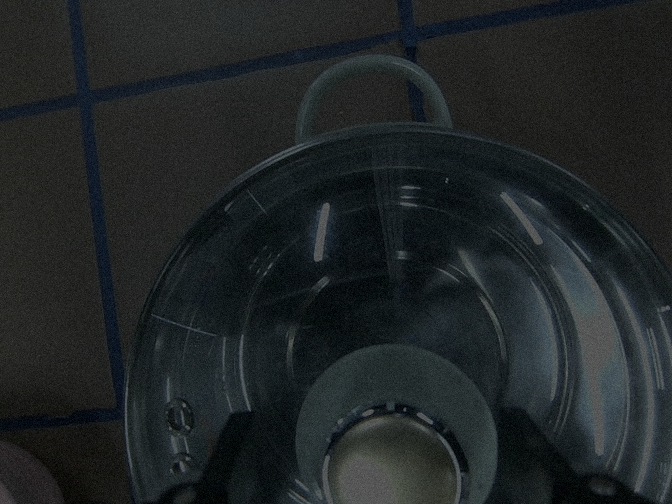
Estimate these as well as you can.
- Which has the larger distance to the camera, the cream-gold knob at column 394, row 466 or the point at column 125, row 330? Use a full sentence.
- Comparing how far the cream-gold knob at column 394, row 466 and the point at column 125, row 330 are from the camera, the farther is the point at column 125, row 330.
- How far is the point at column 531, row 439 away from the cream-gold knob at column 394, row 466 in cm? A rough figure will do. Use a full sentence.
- From the point at column 531, row 439 to the cream-gold knob at column 394, row 466 it is 4 centimetres.
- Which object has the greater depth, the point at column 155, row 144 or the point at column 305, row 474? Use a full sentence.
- In terms of distance to the camera, between the point at column 155, row 144 and the point at column 305, row 474 the larger belongs to the point at column 155, row 144.
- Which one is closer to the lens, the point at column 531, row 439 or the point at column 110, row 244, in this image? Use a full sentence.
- For the point at column 531, row 439 versus the point at column 110, row 244, closer to the camera is the point at column 531, row 439.
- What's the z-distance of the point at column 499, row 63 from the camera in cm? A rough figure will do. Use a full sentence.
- The depth of the point at column 499, row 63 is 33 centimetres.
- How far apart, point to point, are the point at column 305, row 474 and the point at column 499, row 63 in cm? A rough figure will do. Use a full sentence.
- A string stretched from the point at column 305, row 474 to the point at column 499, row 63 would measure 29 centimetres.
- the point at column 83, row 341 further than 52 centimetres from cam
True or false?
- False
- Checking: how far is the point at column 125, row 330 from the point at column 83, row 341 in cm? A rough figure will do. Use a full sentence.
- Going straight from the point at column 125, row 330 to the point at column 83, row 341 covers 3 centimetres.
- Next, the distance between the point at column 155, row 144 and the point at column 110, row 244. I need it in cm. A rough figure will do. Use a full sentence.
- As the crow flies, the point at column 155, row 144 to the point at column 110, row 244 is 8 centimetres.
